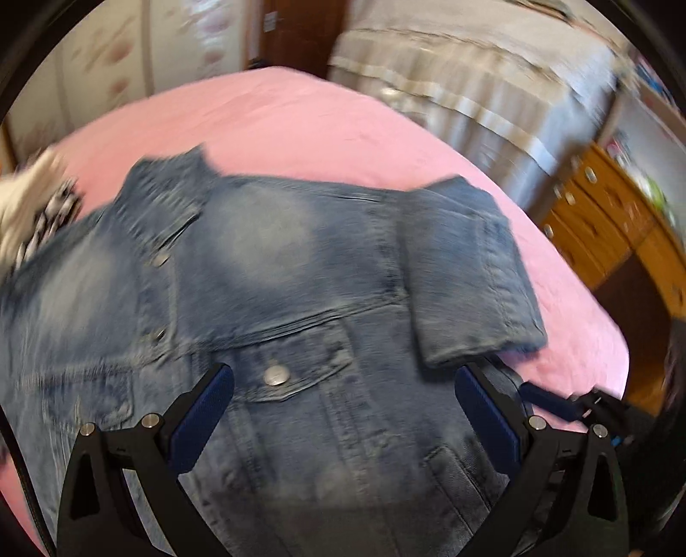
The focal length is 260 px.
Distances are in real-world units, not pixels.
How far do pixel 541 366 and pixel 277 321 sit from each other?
0.780ft

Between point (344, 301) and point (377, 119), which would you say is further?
point (377, 119)

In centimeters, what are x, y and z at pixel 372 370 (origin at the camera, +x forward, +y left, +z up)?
(17.6, -2.2, -5.5)

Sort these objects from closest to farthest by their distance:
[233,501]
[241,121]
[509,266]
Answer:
[233,501], [509,266], [241,121]

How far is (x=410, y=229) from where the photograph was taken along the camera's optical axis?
24.3cm

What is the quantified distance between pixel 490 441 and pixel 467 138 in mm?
1094

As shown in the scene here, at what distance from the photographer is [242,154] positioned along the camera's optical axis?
13.04 inches

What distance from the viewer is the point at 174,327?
176 millimetres

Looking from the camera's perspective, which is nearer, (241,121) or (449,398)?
(449,398)

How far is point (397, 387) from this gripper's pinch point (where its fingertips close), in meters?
0.062

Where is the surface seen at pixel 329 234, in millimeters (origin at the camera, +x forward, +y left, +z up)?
(242, 11, 53)

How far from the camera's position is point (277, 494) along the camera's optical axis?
0.114 m

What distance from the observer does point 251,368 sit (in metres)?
0.169

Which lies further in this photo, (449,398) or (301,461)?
(449,398)

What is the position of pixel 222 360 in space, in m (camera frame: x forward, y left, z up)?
(0.167, 0.083, -0.049)

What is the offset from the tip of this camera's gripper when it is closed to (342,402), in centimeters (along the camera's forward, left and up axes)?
(3.0, -0.1, -3.7)

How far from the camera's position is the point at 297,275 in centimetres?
21.5

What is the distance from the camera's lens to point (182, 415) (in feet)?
0.221

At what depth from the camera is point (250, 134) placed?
1.235ft

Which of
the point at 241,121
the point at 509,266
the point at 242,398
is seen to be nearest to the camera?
the point at 242,398

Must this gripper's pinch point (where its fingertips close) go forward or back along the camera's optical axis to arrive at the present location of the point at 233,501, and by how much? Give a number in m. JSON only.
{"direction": "back", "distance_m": 0.025}

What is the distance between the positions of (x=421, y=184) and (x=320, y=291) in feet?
0.706

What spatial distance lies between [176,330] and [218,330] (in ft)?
0.123

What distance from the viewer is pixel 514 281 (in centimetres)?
20.4

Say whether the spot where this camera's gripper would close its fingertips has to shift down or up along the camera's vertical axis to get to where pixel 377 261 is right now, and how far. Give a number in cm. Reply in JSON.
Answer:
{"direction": "up", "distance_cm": 6.0}

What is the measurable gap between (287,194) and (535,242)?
326mm

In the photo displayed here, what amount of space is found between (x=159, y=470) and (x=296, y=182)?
0.300 meters
